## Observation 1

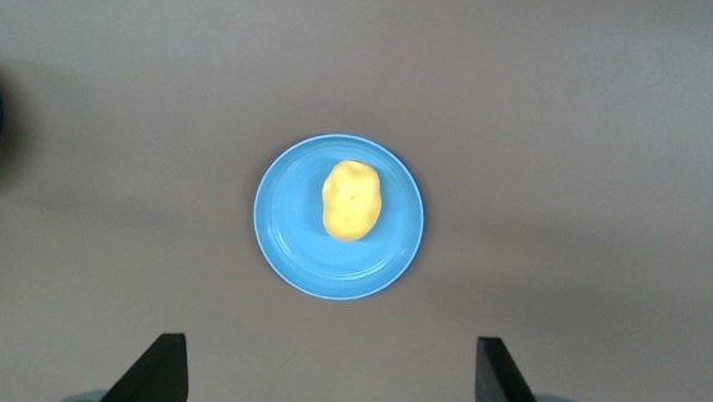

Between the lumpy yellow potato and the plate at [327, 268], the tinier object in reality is the lumpy yellow potato.
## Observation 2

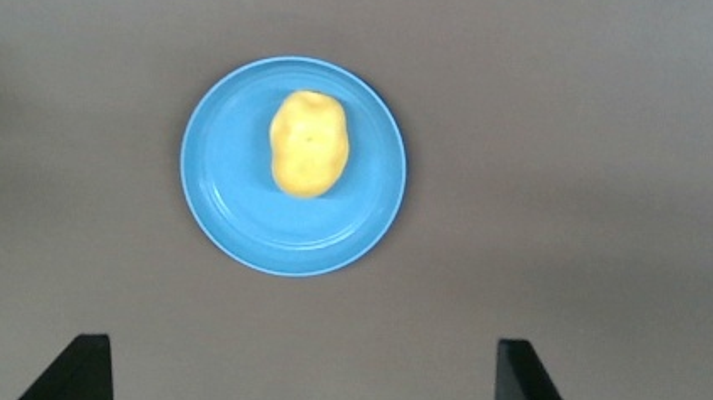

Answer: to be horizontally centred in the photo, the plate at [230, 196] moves right.
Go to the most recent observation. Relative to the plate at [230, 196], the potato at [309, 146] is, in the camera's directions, 8 centimetres right, 5 centimetres up and 6 centimetres back.
